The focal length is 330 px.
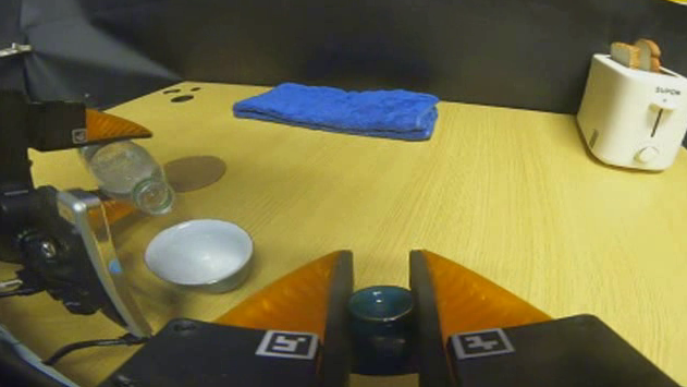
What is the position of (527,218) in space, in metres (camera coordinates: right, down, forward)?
(0.182, 0.035, 0.294)

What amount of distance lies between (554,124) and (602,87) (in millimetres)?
137

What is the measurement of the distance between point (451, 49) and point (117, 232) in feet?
1.899

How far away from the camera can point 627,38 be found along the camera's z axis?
31.6 centimetres

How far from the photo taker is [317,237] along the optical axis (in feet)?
0.987

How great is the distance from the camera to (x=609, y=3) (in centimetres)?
28.5

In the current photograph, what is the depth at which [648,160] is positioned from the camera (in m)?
0.303

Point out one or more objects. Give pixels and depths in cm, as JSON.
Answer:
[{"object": "white ceramic teacup", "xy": [199, 253], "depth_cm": 24.9}, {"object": "round yellow wooden worktop", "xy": [506, 209], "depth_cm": 30.9}, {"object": "dark teal teacup lid", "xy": [380, 312], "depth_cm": 11.0}, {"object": "round brown coaster", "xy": [195, 173], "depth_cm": 40.5}]

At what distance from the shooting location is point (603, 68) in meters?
0.332

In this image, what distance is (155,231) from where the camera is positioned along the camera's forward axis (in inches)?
12.02

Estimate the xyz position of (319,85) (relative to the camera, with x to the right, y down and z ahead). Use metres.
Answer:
(-0.053, -0.249, 0.648)

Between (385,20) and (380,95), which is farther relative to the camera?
(380,95)

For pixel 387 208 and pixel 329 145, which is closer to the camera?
pixel 387 208

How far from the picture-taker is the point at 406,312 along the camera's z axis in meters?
0.109

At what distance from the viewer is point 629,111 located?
28.6 centimetres

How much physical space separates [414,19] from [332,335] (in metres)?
0.532

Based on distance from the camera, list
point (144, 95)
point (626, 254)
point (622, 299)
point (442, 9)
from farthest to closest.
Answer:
point (144, 95) > point (442, 9) > point (626, 254) > point (622, 299)

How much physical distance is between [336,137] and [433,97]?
20.3cm
